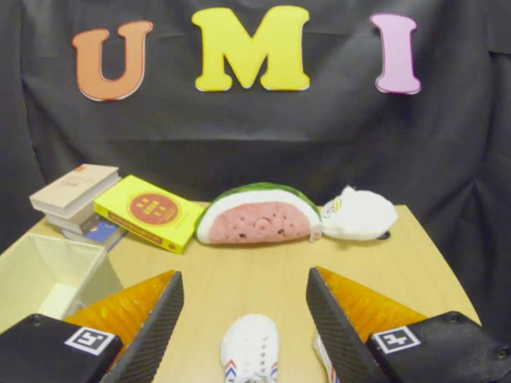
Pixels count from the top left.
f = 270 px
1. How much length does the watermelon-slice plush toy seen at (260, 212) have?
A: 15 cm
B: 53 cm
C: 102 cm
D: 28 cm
D: 28 cm
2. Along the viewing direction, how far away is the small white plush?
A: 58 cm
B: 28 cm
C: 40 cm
A: 58 cm
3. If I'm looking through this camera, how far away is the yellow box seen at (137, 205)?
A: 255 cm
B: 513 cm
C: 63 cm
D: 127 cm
C: 63 cm
